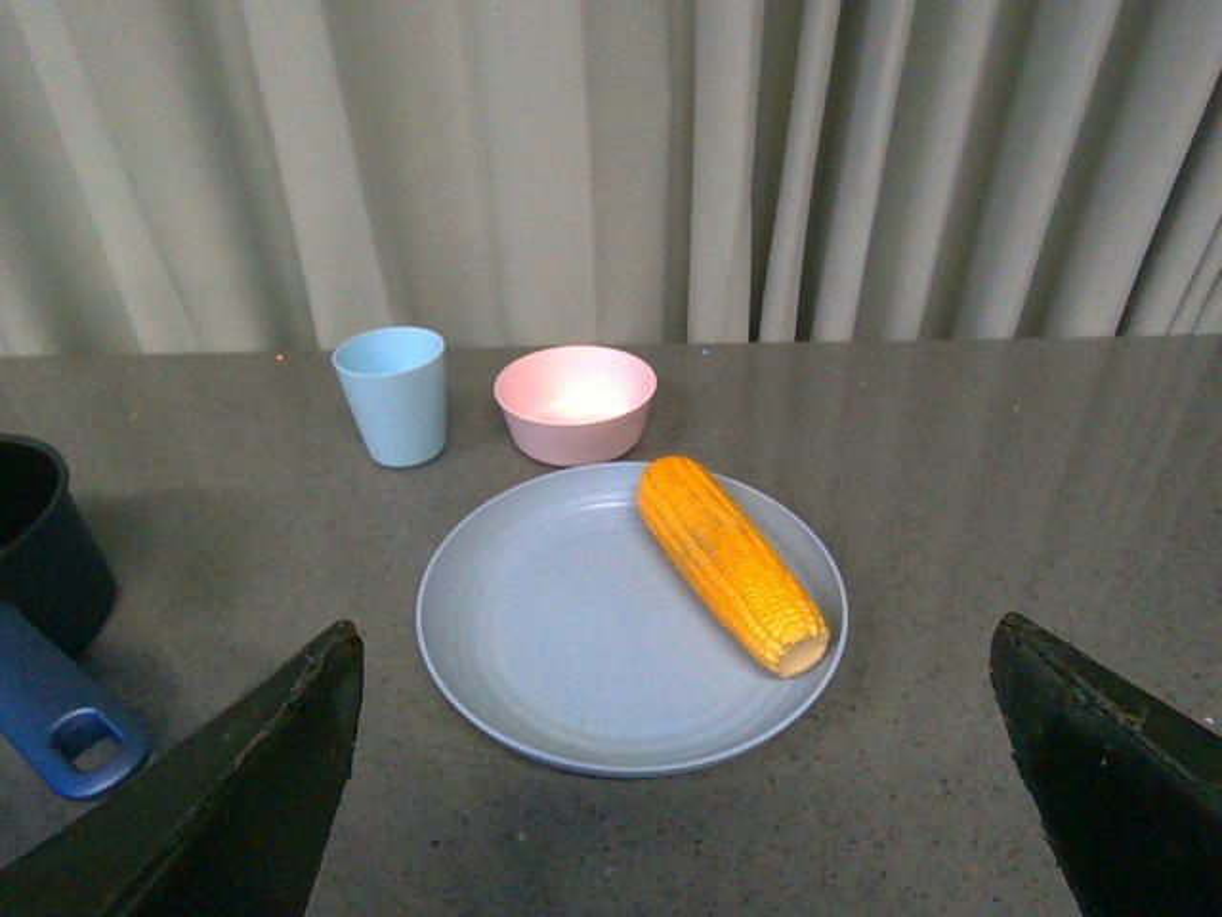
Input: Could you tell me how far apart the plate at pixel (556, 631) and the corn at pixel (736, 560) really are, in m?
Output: Somewhere around 0.104 meters.
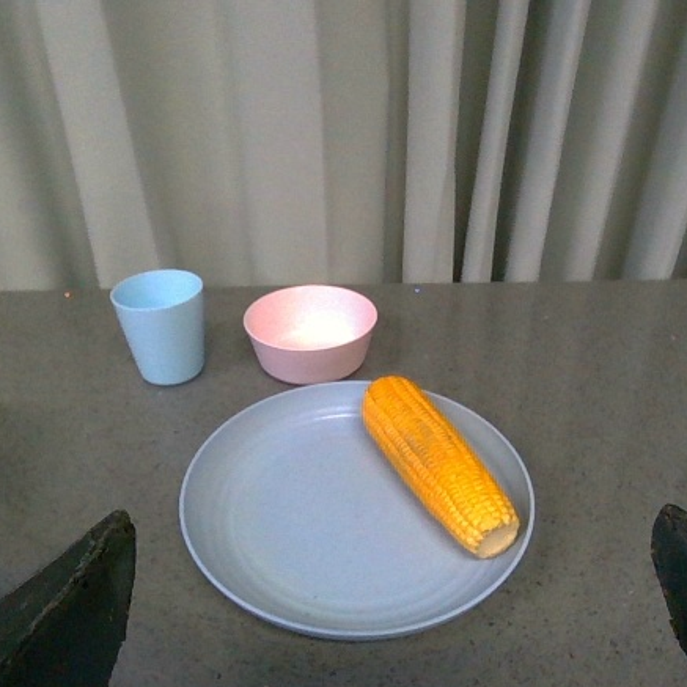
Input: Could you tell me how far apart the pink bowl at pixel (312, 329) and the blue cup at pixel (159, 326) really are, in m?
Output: Somewhere around 0.156 meters.
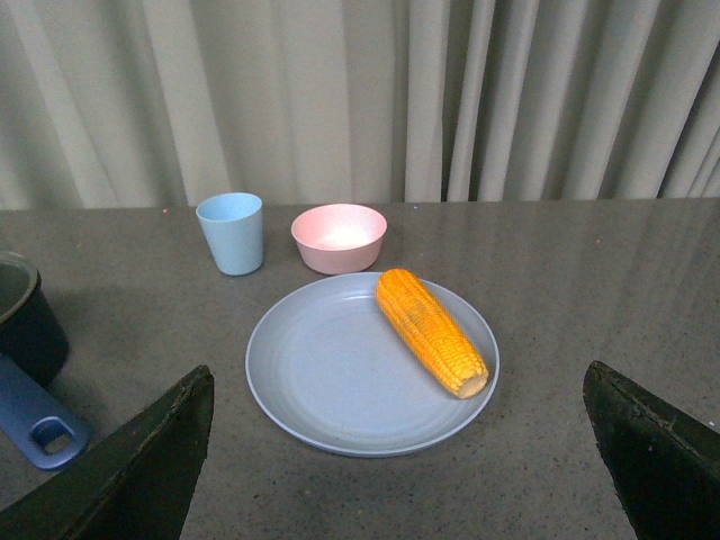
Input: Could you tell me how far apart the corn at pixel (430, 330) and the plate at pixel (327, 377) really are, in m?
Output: Somewhere around 0.102 meters.
